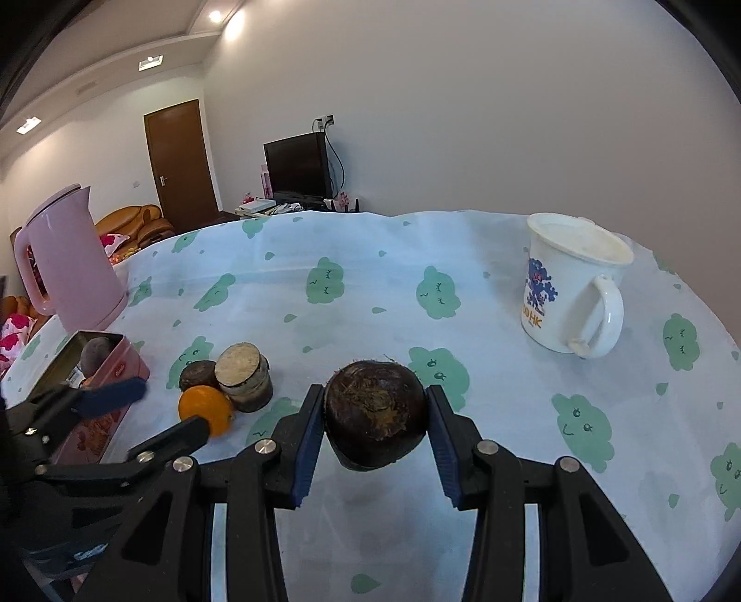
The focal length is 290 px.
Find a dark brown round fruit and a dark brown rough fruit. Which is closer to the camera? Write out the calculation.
Dark brown round fruit: pixel (374, 402), depth ≈ 10.1 cm
Dark brown rough fruit: pixel (199, 373), depth ≈ 18.4 cm
Depths: 10.1 < 18.4
Closer: dark brown round fruit
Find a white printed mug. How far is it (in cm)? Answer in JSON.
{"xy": [577, 264], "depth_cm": 15.6}
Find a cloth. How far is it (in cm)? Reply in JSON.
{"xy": [323, 291], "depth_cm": 30.2}
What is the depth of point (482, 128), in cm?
92.5
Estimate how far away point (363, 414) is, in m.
0.099
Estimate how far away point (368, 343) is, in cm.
23.4
